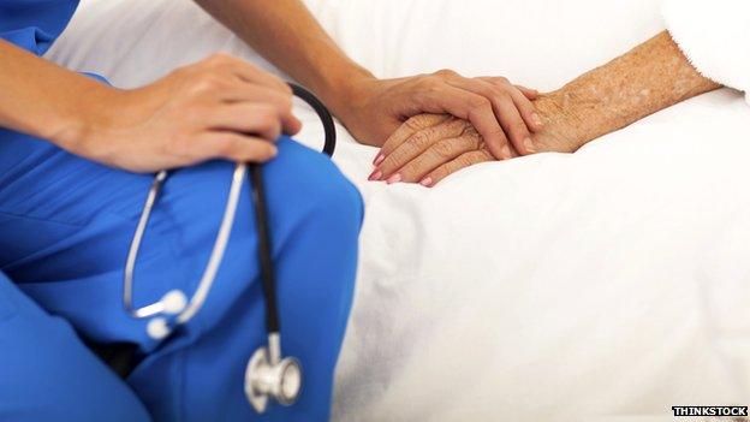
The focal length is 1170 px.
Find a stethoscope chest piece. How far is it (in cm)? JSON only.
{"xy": [272, 380], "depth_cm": 88.4}
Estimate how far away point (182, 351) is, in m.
0.949
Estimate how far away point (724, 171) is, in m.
1.182
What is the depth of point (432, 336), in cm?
112.5
